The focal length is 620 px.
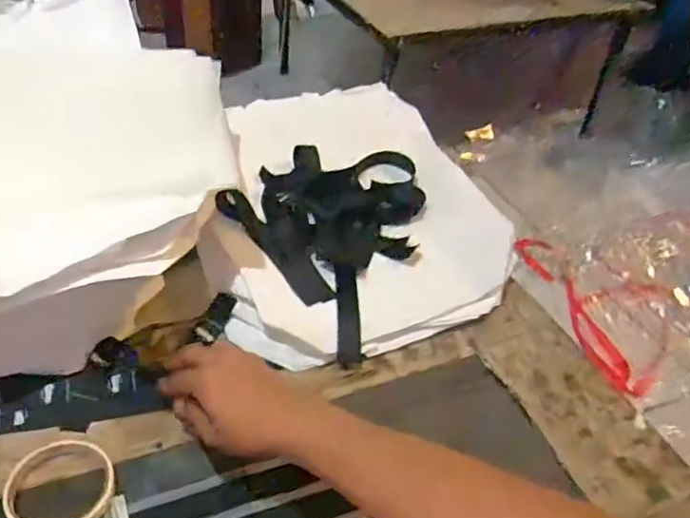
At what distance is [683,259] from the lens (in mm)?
1304

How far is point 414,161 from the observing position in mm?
821

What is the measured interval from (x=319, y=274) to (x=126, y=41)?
0.388 meters

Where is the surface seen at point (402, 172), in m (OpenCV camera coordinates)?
(0.073, -0.112, 0.807)

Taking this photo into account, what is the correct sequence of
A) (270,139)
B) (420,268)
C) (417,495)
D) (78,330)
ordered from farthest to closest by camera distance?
(270,139), (420,268), (78,330), (417,495)

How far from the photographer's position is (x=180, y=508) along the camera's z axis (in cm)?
49.0

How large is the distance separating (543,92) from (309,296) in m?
1.248

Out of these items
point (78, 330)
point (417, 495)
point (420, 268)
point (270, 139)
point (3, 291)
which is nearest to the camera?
point (417, 495)

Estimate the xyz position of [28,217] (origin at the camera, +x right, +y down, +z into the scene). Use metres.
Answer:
(-0.294, -0.039, 0.555)

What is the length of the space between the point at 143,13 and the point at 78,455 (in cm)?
182.3

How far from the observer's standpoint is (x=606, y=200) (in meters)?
1.458

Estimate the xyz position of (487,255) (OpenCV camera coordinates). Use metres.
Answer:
(0.163, -0.004, 0.726)

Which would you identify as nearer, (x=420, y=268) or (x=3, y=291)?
(x=3, y=291)

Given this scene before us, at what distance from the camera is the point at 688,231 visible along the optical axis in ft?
4.354

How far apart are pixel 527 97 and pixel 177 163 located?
1277mm

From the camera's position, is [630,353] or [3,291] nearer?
[3,291]

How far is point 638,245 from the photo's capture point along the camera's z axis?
1255mm

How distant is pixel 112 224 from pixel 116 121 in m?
0.178

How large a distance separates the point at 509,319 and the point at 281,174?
0.341 metres

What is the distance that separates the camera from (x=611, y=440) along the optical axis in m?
0.591

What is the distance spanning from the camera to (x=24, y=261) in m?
0.522

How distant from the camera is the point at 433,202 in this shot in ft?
2.567
